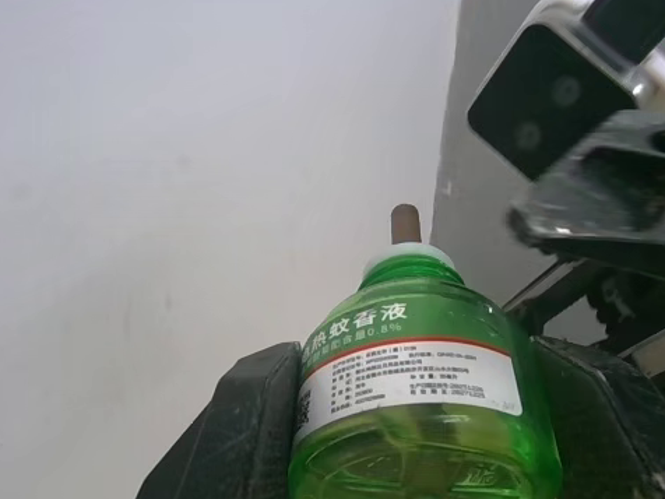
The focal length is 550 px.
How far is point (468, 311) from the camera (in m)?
0.086
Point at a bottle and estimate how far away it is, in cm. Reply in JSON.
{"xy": [412, 401], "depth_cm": 7.3}
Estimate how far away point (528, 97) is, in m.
0.143
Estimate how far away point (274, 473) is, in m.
0.074
